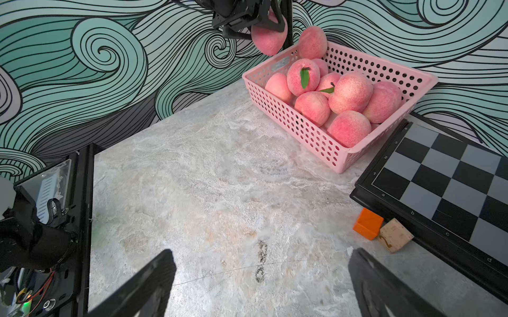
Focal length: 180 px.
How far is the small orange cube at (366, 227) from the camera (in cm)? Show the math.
Physical size ≈ 3.6 cm
Edge pixels: (363, 235), (374, 213)
Size in the image = sqrt((374 - 363)^2 + (235 - 213)^2) = 25 px
Depth = focal length * physical size / size in the image = 180 * 3.6 / 25 = 25.9 cm
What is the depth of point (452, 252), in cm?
23.4
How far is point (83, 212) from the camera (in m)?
0.396
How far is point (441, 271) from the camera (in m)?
0.238
